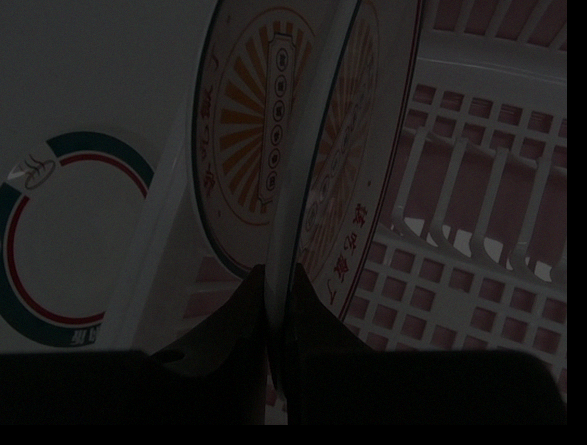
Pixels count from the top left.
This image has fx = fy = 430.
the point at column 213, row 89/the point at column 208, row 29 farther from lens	The point at column 213, row 89.
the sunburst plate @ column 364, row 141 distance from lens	189 millimetres.
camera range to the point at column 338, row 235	196 millimetres.
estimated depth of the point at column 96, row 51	386 millimetres.
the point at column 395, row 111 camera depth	210 millimetres.
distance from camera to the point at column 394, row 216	293 millimetres.
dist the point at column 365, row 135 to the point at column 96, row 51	304 millimetres.
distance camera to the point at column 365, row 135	188 millimetres.
